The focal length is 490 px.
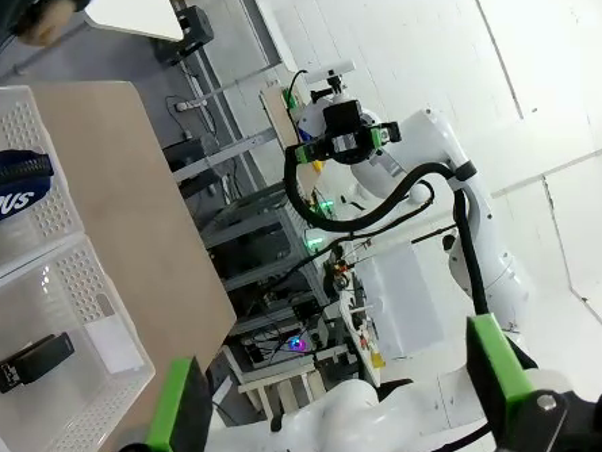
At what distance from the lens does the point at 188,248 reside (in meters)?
1.04

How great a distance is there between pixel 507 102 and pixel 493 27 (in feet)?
2.21

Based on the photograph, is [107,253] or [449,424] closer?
[107,253]

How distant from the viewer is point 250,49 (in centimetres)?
414.3

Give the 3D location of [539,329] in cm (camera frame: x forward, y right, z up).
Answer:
(417.0, 221.6, -98.9)

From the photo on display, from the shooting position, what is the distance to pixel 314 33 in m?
4.11

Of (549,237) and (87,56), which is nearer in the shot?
(87,56)

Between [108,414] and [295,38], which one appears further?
[295,38]

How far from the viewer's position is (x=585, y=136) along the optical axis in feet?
12.87

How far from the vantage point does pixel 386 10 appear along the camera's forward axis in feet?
12.91

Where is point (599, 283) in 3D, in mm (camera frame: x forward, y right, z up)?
(4217, 2941, -596)

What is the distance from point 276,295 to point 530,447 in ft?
9.04

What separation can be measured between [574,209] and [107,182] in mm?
4434

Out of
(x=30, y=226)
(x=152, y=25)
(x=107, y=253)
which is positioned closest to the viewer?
(x=30, y=226)

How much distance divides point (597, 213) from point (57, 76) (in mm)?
4545

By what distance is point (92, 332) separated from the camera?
0.63m

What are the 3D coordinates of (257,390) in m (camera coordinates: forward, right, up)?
(2.981, -0.277, -1.036)

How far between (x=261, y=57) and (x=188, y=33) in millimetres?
881

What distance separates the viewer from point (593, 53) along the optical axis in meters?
3.67

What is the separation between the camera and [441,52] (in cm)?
396.6

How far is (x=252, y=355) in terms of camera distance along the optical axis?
115.18 inches

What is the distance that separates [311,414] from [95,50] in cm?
259.9

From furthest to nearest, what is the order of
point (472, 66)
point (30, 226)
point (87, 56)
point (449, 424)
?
point (472, 66), point (87, 56), point (449, 424), point (30, 226)
